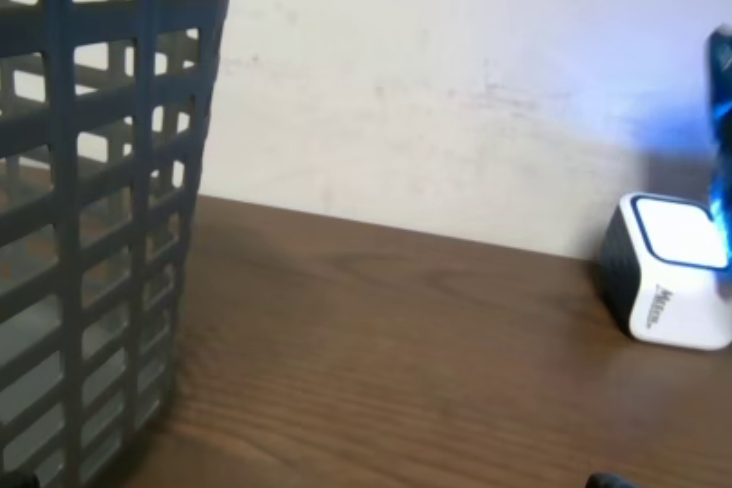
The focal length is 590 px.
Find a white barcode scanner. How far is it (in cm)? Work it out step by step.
Location: (676, 306)
Opposite edges: (598, 260), (723, 279)
Apparent size = √((723 - 598)² + (279 - 260)²) = 126 px
Physical size ≈ 10.4 cm
Depth = focal length · physical size / apparent size = 590 · 10.4 / 126 = 48.7 cm
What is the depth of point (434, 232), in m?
0.612
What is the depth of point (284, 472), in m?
0.314
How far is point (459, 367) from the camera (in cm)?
41.6
